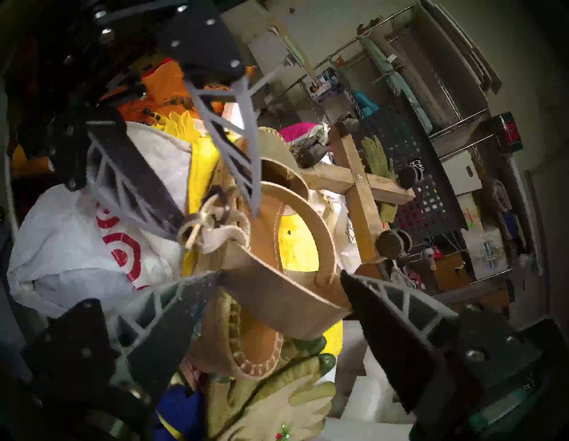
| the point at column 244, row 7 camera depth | 231.5 cm |
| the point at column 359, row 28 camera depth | 212.0 cm |
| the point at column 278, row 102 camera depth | 250.0 cm |
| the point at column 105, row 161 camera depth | 9.0 cm |
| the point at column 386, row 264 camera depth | 174.2 cm |
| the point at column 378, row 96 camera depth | 202.1 cm |
